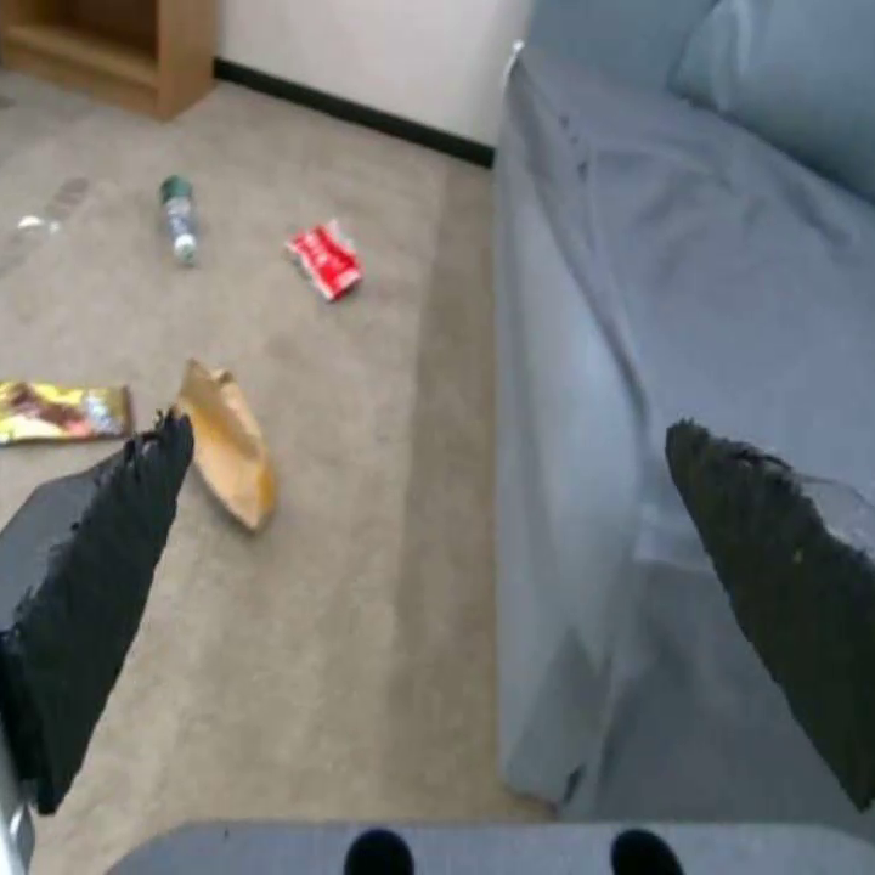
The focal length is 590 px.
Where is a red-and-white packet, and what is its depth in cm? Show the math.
Location: (322, 250)
Endpoints: (306, 275), (351, 243)
Size in the image = √((351 - 306)² + (275 - 243)²) = 55 px
True size ≈ 9.7 cm
Distance from the camera = focal length × true size / size in the image = 590 × 9.7 / 55 = 104.1 cm
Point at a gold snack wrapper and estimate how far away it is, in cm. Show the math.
Location: (15, 411)
Endpoints: (31, 383), (35, 441)
Size in the image = √((35 - 31)² + (441 - 383)²) = 58 px
True size ≈ 6.4 cm
Distance from the camera = focal length × true size / size in the image = 590 × 6.4 / 58 = 65.1 cm
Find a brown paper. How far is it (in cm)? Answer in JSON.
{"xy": [233, 463], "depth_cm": 65.0}
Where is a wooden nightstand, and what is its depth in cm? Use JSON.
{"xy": [140, 56], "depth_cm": 140.6}
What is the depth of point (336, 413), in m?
0.814
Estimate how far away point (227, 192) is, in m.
1.208
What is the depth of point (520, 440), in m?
0.615
